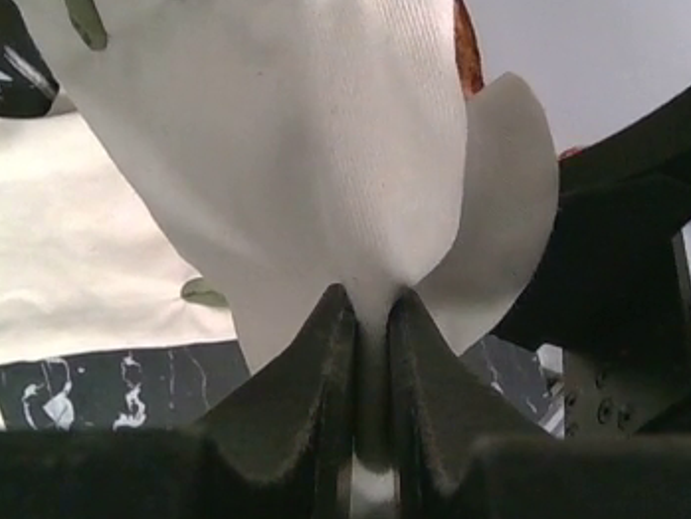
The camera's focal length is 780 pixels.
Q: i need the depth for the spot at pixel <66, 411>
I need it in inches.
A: 16.5
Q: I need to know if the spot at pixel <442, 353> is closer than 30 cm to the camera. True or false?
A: True.
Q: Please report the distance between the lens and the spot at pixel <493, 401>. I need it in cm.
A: 9.0
